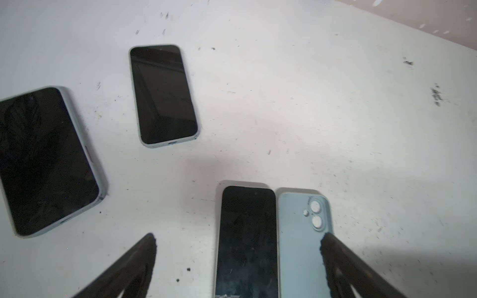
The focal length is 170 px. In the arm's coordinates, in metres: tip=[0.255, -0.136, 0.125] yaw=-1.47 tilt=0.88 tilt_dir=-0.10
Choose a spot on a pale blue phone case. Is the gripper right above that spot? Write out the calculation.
Pale blue phone case: at (300, 260)
Spot straight below the gripper: (214, 230)
Error right in the picture ~ 0.104 m
Error up in the picture ~ -0.032 m
Picture right, in the arm's axes = (cos(yaw), sin(yaw)) = (cos(-1.47), sin(-1.47)) = (0.101, -0.995)
Picture up, in the arm's axes = (-sin(yaw), cos(yaw)) = (0.995, 0.101)
Move = error right * picture right + error up * picture up = 0.104 * (0.101, -0.995) + (-0.032) * (0.995, 0.101) = (-0.021, -0.107) m
Target = tip + move = (0.255, -0.136) + (-0.021, -0.107) = (0.234, -0.243) m
Length of the move = sqrt((-0.021)**2 + (-0.107)**2) = 0.109 m
Lined up (within 0.02 m)? 0.109 >= 0.02, so no
